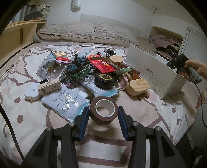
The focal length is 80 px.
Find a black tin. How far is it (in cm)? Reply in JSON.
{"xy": [104, 80], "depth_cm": 17.5}
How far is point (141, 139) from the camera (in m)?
0.05
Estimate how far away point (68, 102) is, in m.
0.15
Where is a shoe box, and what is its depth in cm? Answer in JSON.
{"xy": [152, 72], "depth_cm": 26.2}
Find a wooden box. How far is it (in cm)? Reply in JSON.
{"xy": [138, 86], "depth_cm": 21.3}
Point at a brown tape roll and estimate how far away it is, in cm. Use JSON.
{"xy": [102, 119], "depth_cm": 9.8}
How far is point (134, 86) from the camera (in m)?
0.21
